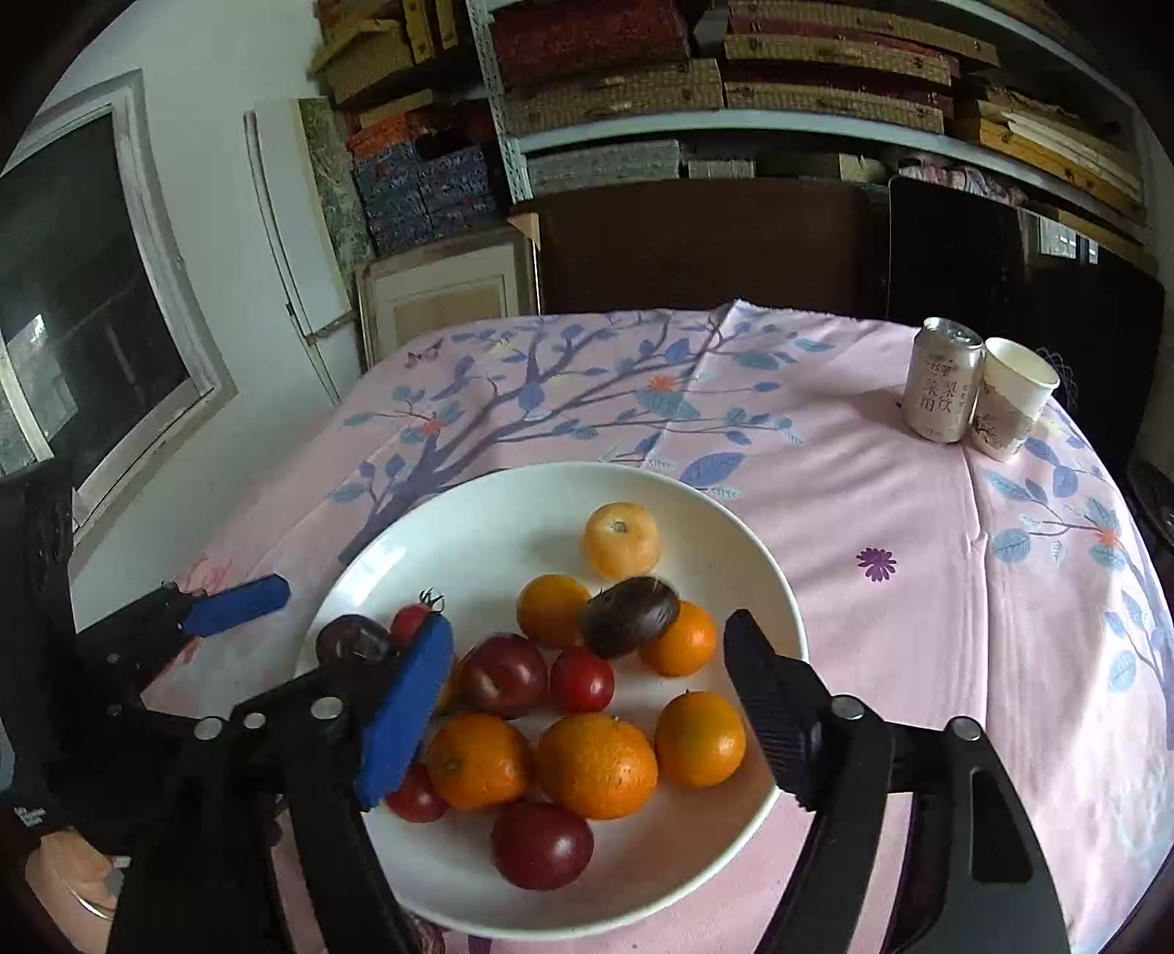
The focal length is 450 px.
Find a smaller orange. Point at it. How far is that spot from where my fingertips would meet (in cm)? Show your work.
Where the fingertips would meet: pixel (594, 625), depth ≈ 12.9 cm
Smaller orange: pixel (687, 643), depth ≈ 17.7 cm
Ahead = object depth - fingertip depth = 17.7 - 12.9 = 4.8 cm
Right of the fingertips ≈ 3.9 cm
Down from the fingertips ≈ 2.2 cm
Straight-line distance = √(ahead² + right² + down²) = √(4.8² + 3.9² + 2.2²) = 6.6 cm
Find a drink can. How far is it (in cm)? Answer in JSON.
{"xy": [947, 352], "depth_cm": 24.5}
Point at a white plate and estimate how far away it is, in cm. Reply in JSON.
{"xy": [478, 541], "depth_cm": 27.5}
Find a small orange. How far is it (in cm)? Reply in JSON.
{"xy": [596, 763], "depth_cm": 13.5}
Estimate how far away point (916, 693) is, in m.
0.165
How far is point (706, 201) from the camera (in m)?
0.847
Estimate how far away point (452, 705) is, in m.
0.192
